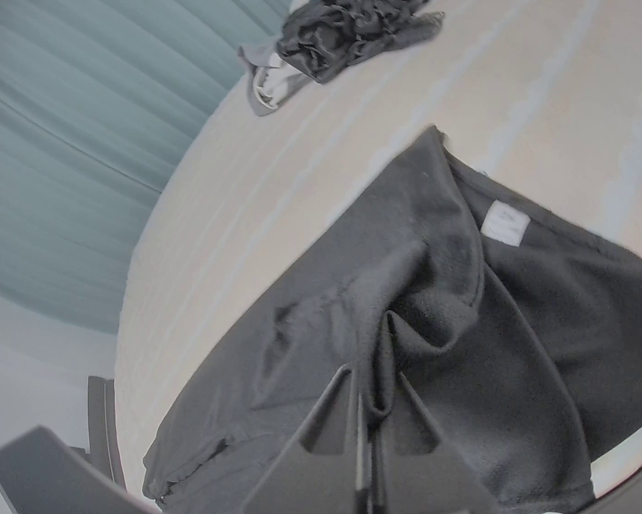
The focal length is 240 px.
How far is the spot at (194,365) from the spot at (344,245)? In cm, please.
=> Around 26.7 cm.
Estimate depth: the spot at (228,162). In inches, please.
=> Its depth is about 17.3 in.
